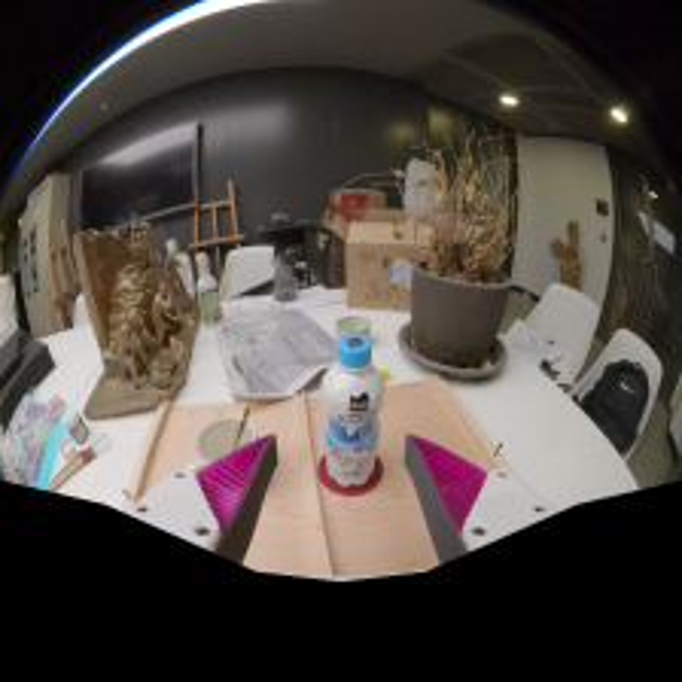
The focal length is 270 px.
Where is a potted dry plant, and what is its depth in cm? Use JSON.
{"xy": [461, 293], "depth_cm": 45.5}
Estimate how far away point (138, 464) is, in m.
0.289
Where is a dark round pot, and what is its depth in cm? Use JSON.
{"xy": [452, 324], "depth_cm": 49.0}
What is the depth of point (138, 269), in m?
0.534
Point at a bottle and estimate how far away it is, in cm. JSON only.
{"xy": [354, 391], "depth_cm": 23.5}
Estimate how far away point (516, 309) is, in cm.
289.6
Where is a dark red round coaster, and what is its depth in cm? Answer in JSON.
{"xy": [379, 473], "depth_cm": 33.5}
